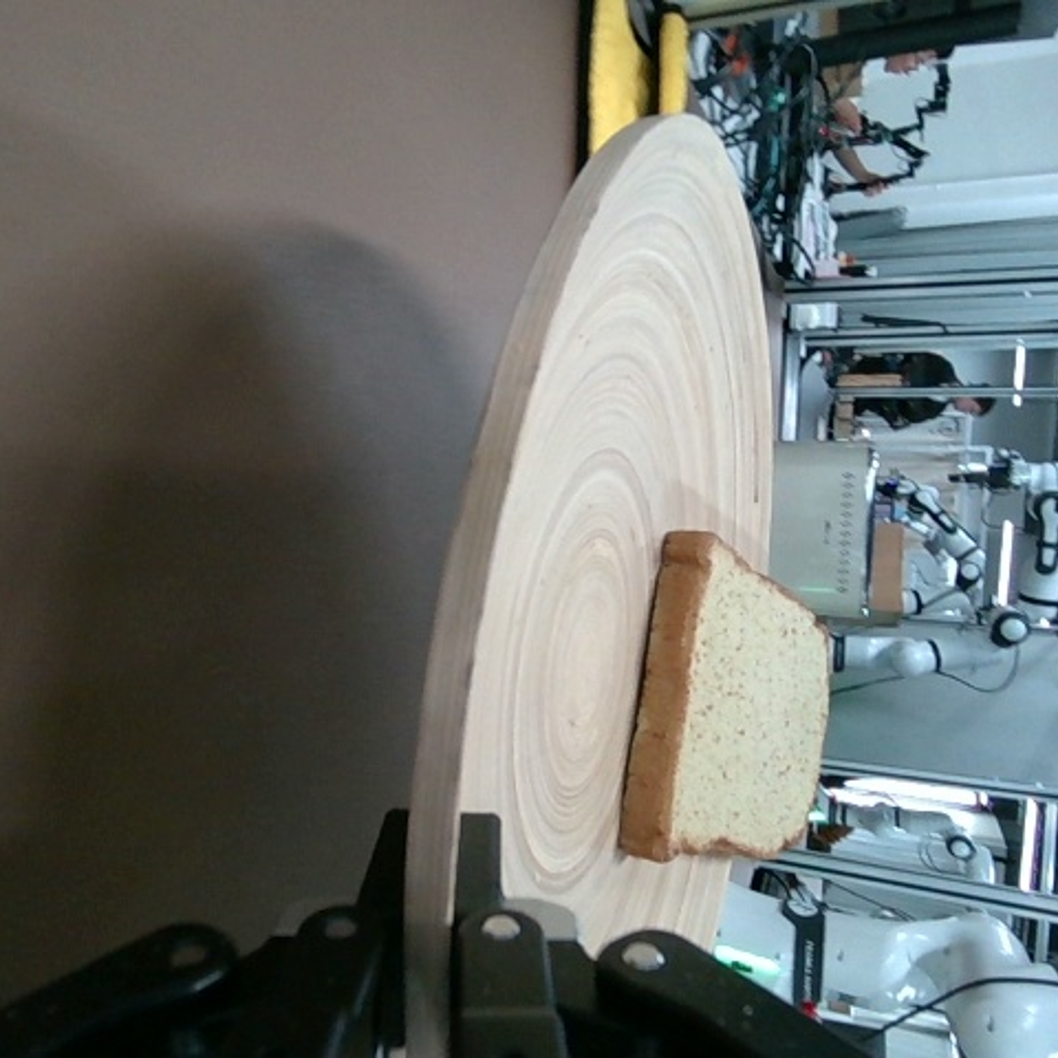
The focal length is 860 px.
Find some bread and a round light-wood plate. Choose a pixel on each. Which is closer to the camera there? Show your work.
Bread: pixel (735, 695), depth ~ 30.6 cm
Round light-wood plate: pixel (627, 428), depth ~ 23.9 cm
Compare the depths: 23.9 < 30.6
Closer: round light-wood plate
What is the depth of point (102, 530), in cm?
18.9
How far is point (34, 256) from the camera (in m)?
0.169
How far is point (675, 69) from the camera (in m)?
0.533
